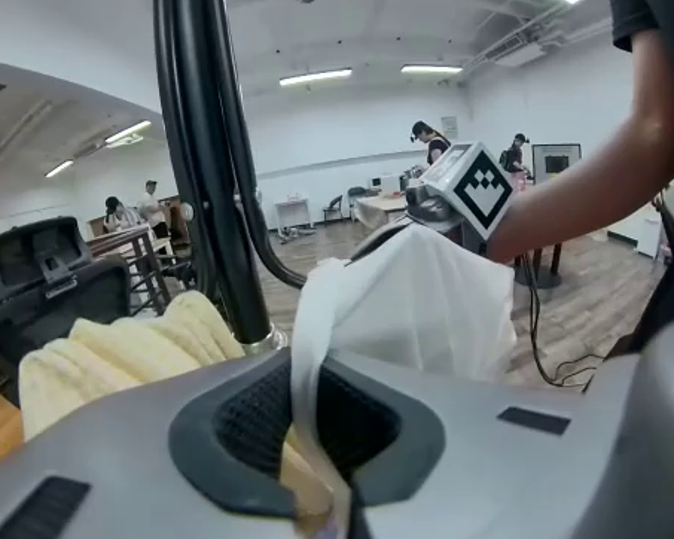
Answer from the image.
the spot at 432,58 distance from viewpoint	324 cm
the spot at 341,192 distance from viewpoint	463 cm
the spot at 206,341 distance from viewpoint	11 cm
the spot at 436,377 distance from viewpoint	8 cm
